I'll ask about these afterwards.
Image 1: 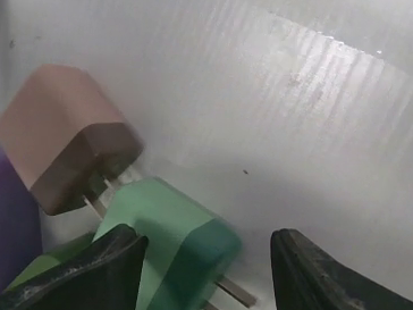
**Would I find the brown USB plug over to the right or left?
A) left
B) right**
A

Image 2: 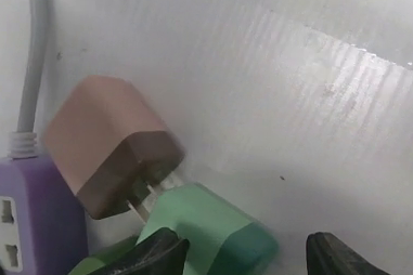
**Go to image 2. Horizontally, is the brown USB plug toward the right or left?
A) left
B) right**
A

